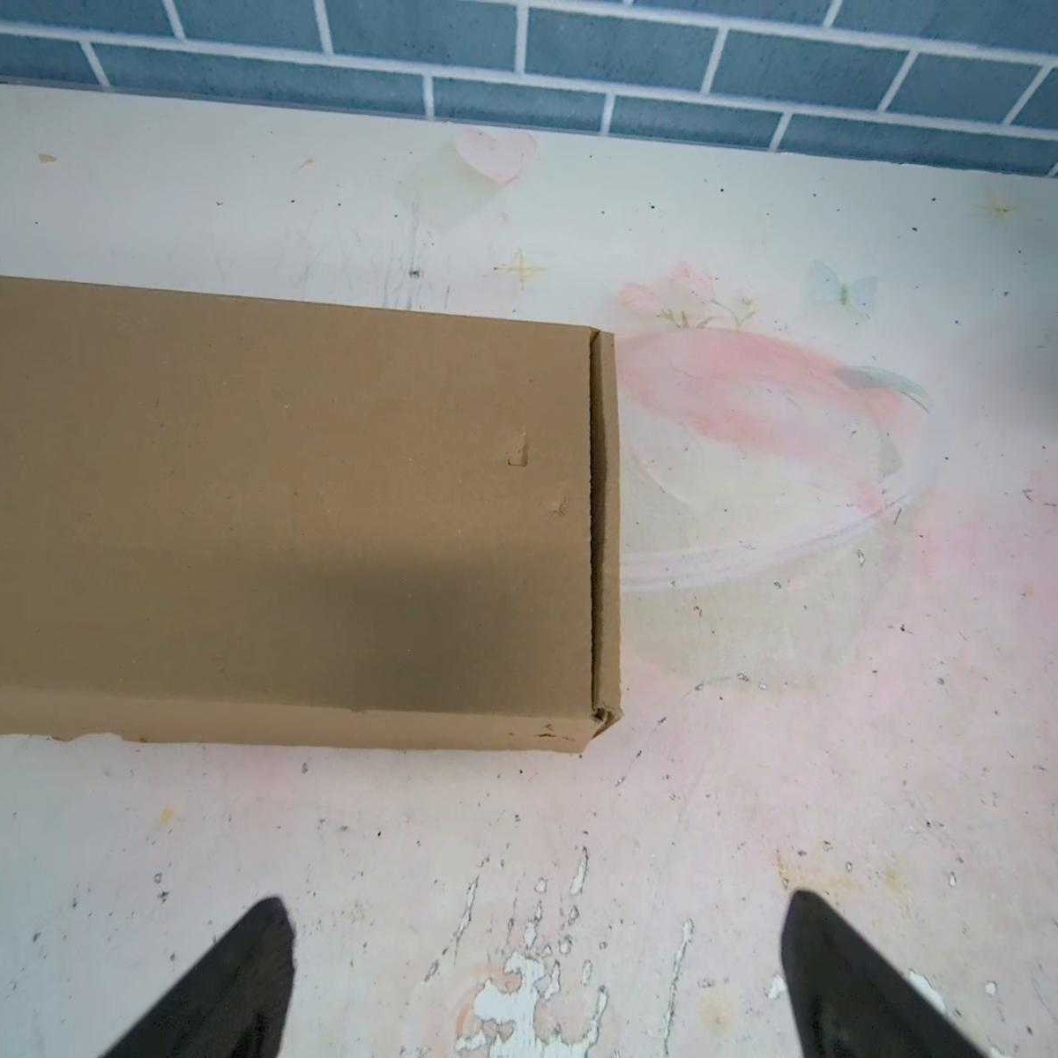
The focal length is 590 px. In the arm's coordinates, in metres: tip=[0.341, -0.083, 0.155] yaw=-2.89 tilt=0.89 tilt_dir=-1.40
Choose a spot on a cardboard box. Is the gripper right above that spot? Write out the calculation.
Cardboard box: at (169, 516)
Where the gripper would land: (483, 885)
Gap right in the image ≈ -0.121 m
Gap up in the image ≈ 0.118 m
Image right, in the arm's axes = (cos(yaw), sin(yaw)) = (cos(-2.89), sin(-2.89)) = (-0.969, -0.249)
Image up, in the arm's axes = (-sin(yaw), cos(yaw)) = (0.249, -0.969)
Move = gap right × image right + gap up × image up = -0.121 × (-0.969, -0.249) + 0.118 × (0.249, -0.969) = (0.147, -0.084) m
Target = tip + move = (0.341, -0.083) + (0.147, -0.084) = (0.488, -0.167) m
Distance to move = √(0.147² + (-0.084)²) = 0.169 m
Lined up (within 0.02 m)? 0.169 ≥ 0.02, so no
